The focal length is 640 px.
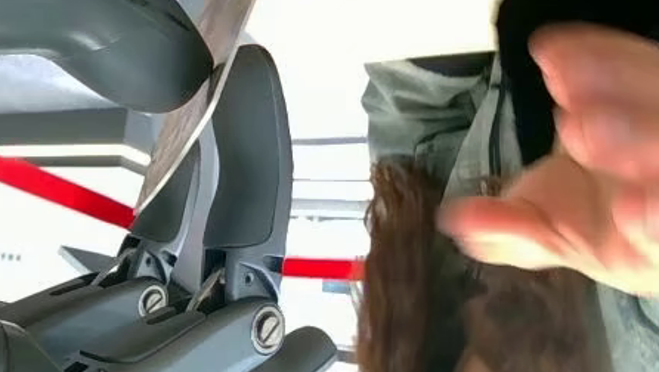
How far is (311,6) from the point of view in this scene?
0.476 metres

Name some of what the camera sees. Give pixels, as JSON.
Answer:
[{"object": "thin card", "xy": [228, 18]}]

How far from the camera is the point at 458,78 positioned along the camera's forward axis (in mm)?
619

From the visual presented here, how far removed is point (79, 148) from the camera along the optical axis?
2.704 m

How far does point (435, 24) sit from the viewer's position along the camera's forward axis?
19.76 inches

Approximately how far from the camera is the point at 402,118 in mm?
657
